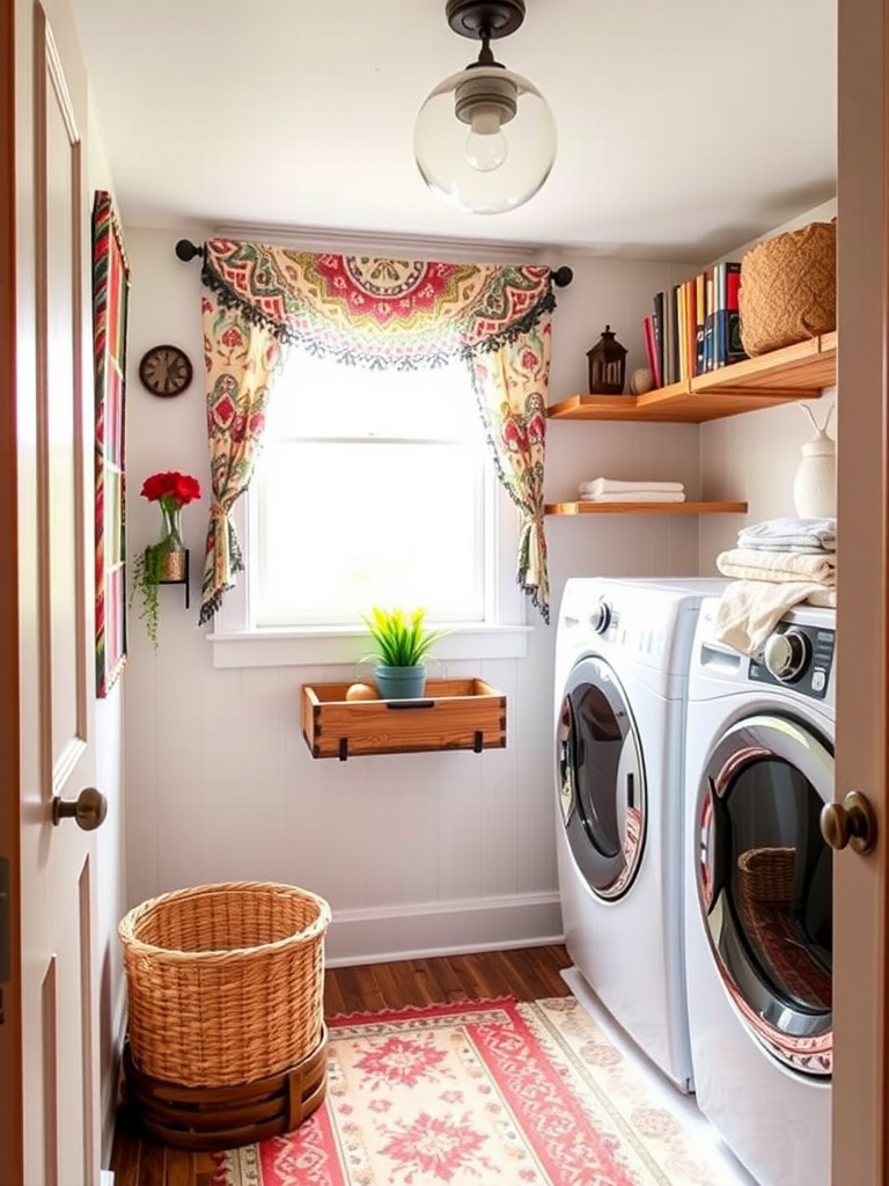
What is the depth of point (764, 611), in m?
1.900
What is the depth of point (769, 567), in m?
1.931
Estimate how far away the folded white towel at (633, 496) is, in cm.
306.1
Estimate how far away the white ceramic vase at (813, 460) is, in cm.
241.0
